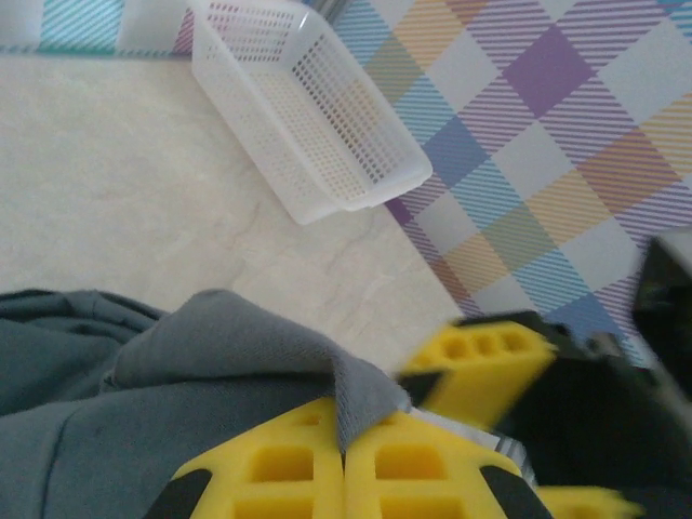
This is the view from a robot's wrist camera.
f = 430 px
> camera to pixel column 318, row 81 distance pls
Give it in inches. Return JSON.
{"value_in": 28.2}
> How far would I have to move to get from pixel column 257, row 183 to the grey fabric @ column 216, row 346 in a straight line? Give it in inches. Return JSON.
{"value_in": 19.2}
> Distance from camera to the grey fabric @ column 216, row 346: does it exceed 7 inches? Return JSON.
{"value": false}
> Range to pixel column 283, row 213? Give it in inches. Return JSON.
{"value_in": 22.5}
> At what distance from the camera does pixel column 170, row 180 appear? Give it in inches. Return JSON.
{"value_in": 19.2}
> Depth reading at pixel column 536, row 474? Give it in inches. Return JSON.
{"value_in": 7.1}
> Please estimate how far pixel column 283, row 213 lies from pixel column 536, row 474. Give it in inches. Return JSON.
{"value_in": 17.7}
> Depth to pixel column 257, row 183, please. Give it in inches. Return JSON.
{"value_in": 22.4}
